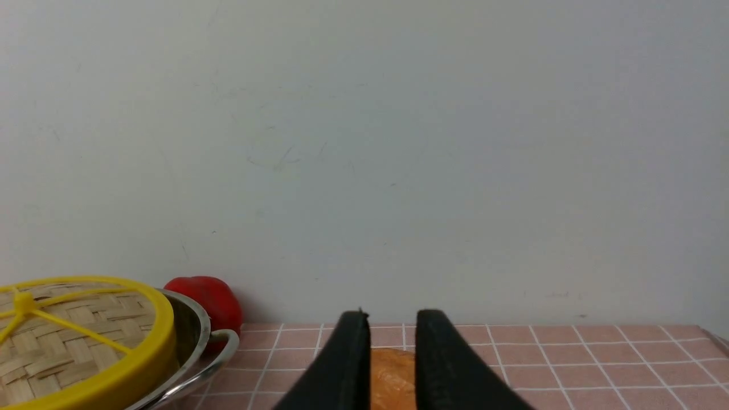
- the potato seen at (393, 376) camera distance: 43.4 cm
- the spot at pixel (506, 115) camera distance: 54.8 cm
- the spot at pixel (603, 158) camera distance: 55.9 cm
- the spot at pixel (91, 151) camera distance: 57.6 cm
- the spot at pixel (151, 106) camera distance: 56.2 cm
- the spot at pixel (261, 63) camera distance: 54.7 cm
